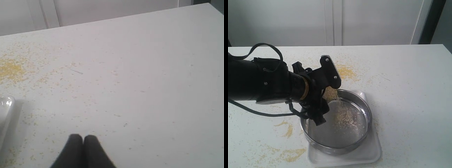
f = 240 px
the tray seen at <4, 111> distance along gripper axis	28.9 cm.
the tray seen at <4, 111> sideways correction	13.4 cm to the left.
